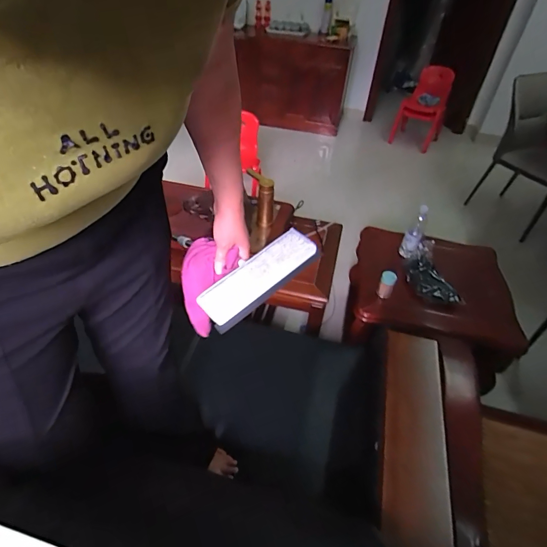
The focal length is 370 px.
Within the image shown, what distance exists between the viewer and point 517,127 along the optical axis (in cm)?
212.8

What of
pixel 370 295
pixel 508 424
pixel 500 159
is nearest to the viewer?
pixel 508 424

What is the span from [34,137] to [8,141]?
1.2cm

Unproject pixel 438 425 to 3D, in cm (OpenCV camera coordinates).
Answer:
(37.6, 35.0, 86.7)

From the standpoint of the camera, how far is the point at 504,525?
95.8cm

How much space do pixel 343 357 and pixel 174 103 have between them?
112.3 cm

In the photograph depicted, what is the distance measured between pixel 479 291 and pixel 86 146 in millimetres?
1588

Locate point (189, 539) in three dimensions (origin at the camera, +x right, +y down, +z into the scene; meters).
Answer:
(-0.123, 0.391, 0.535)

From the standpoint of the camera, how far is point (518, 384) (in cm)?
155.8

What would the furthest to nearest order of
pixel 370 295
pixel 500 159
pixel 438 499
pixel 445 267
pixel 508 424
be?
pixel 500 159 → pixel 445 267 → pixel 370 295 → pixel 508 424 → pixel 438 499

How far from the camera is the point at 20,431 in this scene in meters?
0.51

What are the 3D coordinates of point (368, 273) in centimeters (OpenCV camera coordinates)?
(36.8, 0.0, 146.7)

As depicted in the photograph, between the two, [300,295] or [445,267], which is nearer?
[300,295]

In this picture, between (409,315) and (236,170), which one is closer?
(236,170)

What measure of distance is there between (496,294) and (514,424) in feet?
1.59

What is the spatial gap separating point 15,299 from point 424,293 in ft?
4.03

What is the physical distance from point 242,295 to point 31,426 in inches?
13.84

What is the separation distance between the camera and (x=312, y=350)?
1366mm

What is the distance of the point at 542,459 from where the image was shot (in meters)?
1.06

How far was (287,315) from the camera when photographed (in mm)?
1780

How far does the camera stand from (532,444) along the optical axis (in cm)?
109.2

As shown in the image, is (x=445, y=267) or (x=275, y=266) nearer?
(x=275, y=266)

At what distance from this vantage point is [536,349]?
1.53 m
